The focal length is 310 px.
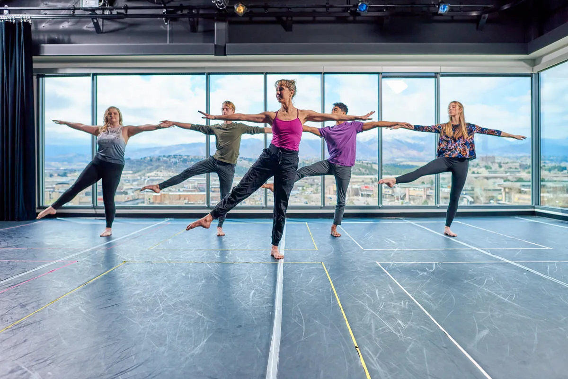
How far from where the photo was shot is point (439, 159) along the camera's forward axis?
13.3 ft

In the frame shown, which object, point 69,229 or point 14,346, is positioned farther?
point 69,229

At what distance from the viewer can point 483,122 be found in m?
6.36

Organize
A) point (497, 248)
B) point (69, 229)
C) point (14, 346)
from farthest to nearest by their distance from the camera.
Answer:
1. point (69, 229)
2. point (497, 248)
3. point (14, 346)

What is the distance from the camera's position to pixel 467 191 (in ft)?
21.4

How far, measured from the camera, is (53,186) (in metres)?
6.54

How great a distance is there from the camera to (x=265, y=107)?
6258mm

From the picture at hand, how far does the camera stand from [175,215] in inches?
248

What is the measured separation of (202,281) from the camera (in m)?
2.39

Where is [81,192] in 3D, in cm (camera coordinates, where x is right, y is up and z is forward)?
(-413, -7, 643)

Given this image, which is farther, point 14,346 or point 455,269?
point 455,269

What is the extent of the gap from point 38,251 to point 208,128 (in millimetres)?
2320

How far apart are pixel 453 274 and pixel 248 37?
5.46 meters

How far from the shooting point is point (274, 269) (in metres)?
2.67

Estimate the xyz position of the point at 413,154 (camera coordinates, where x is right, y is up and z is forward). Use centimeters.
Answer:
(265, 72, 645)

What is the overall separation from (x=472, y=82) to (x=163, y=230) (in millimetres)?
6529

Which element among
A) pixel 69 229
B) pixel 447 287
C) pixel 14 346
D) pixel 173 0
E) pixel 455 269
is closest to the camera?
pixel 14 346

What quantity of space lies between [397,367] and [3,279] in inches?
114

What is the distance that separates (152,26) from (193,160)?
8.85 ft

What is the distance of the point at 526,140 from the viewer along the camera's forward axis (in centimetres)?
642

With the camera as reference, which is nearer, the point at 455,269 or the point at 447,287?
the point at 447,287

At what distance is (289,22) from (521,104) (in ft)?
16.4

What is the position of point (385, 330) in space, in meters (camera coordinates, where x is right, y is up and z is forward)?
(0.52, -0.73, 1.61)
